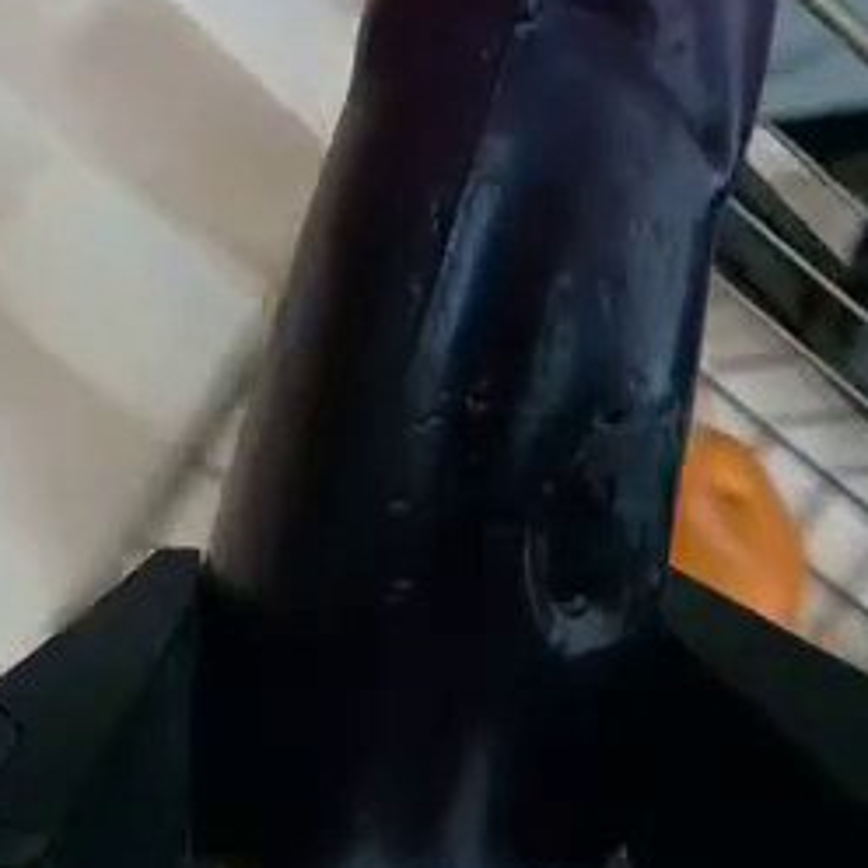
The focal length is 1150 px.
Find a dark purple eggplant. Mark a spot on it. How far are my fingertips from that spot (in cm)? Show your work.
Where the fingertips would meet: pixel (426, 613), depth ≈ 10.9 cm
Dark purple eggplant: pixel (439, 547), depth ≈ 8.0 cm
Ahead = object depth - fingertip depth = 8.0 - 10.9 = -2.9 cm
Right of the fingertips ≈ -0.2 cm
Down from the fingertips ≈ -1.0 cm
Distance = √(ahead² + right² + down²) = √((-2.9)² + (-0.2)² + (-1.0)²) = 3.1 cm
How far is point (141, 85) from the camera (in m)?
0.292
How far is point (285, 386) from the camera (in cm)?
8.8
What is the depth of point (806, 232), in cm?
32.8
